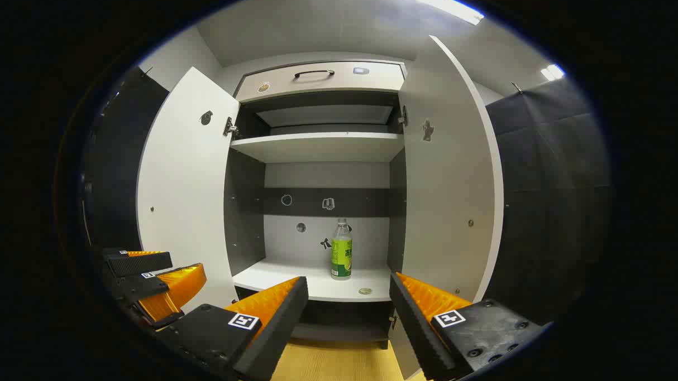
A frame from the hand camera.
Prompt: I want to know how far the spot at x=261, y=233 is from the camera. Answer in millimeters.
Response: 685mm.

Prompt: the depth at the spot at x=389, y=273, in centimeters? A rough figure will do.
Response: 59cm.

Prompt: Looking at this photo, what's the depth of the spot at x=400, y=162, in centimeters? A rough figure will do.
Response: 53cm.

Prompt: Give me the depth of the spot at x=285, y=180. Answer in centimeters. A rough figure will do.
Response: 74cm.

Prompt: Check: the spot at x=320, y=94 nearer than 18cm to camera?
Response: No.

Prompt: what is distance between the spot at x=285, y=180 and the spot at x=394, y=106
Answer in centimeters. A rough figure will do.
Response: 54cm.

